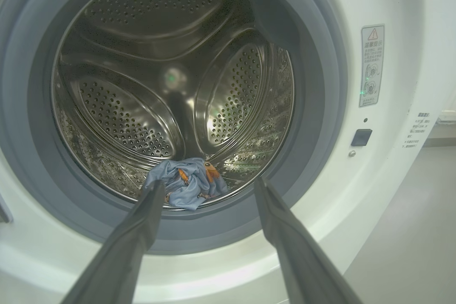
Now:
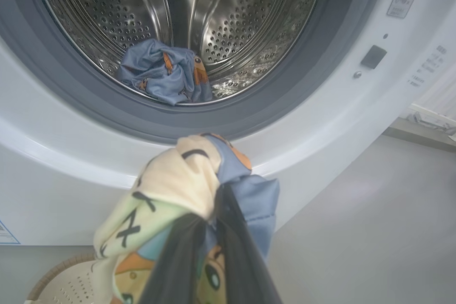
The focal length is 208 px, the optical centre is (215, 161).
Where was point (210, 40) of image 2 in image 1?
[213, 126]
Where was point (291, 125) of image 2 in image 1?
[306, 207]
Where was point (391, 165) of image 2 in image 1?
[430, 179]
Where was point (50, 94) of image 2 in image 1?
[96, 244]
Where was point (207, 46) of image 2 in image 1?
[212, 132]
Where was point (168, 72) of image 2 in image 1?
[185, 183]
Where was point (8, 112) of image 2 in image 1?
[64, 265]
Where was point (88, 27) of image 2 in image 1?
[111, 145]
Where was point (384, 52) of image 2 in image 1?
[370, 130]
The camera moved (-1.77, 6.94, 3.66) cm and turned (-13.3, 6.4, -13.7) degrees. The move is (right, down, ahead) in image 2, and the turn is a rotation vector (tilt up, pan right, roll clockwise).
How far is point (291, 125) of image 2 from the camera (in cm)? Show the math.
Match in image 1: (306, 207)
Lens distortion: small
Corrected for the turn = (306, 207) rotated by (13.3, -6.4, 13.7) degrees = (270, 174)
Shift in y = 174 − 125 = 49 px
Pixels from centre = 174 − 161 = 13 px
Depth = (focal length × move down − pixels from centre × move ahead) ÷ shift = (208 × 6.94 − 13 × 3.66) ÷ 49 = (1443.52 − 47.58) ÷ 49 = 1395.94 ÷ 49 = 28.5 cm
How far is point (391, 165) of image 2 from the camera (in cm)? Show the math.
Match in image 1: (430, 179)
Lens distortion: too large to triangulate
Depth by eye ≈ 115.5 cm
